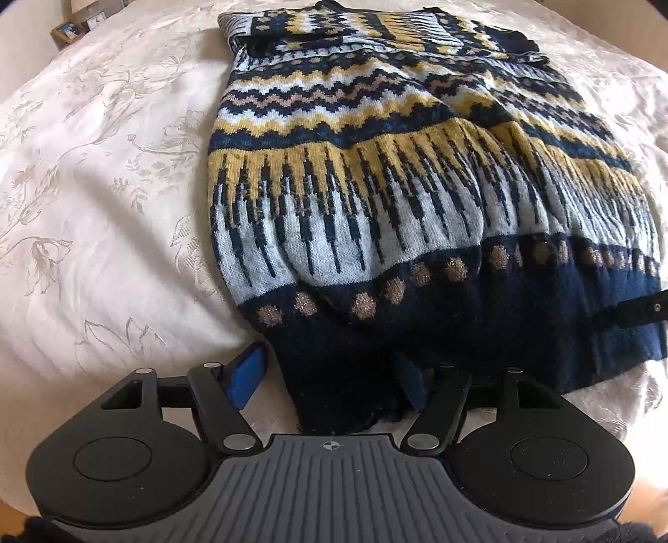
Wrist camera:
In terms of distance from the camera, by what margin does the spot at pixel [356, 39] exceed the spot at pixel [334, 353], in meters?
0.110

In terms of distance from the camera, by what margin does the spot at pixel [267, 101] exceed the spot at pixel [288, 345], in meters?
0.064

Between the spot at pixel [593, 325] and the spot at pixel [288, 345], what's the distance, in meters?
0.163

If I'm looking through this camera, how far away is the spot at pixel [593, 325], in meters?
0.124

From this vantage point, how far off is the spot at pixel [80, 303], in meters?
0.114

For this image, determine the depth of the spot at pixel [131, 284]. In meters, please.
0.120

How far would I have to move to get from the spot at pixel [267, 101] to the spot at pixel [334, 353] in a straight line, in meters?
0.172

